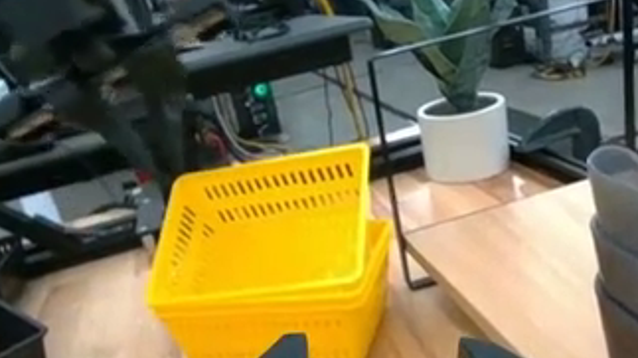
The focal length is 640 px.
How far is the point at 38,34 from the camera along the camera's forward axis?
41.1cm

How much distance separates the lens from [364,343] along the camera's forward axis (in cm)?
40.1

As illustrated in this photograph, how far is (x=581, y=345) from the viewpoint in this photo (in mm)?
297

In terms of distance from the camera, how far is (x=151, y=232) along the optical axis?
703 millimetres

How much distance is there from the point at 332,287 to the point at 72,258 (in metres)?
0.445

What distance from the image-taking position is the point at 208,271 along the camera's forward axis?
48.4 centimetres

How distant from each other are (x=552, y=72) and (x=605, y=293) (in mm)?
4117

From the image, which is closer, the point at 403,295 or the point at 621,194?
the point at 621,194

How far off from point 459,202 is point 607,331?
43.6cm

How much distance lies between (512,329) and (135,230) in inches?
19.89

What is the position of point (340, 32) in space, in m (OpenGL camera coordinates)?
(0.038, 0.243, -1.106)

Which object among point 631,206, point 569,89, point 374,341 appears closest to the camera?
point 631,206

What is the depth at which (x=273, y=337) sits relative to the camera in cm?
40.6

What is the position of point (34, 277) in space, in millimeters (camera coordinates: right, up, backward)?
(-314, -110, -703)

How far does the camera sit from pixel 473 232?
451 millimetres

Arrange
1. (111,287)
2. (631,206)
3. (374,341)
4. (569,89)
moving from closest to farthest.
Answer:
1. (631,206)
2. (374,341)
3. (111,287)
4. (569,89)

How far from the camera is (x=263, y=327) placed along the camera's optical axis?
1.320ft

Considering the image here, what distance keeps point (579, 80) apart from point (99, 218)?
344.2 centimetres

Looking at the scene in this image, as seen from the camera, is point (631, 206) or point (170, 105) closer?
point (631, 206)

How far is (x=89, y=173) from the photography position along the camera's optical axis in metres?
1.038

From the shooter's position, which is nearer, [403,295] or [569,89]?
[403,295]

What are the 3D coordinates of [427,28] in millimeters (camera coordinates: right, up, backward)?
(111, 151, -668)

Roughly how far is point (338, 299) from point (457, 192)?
0.324 m
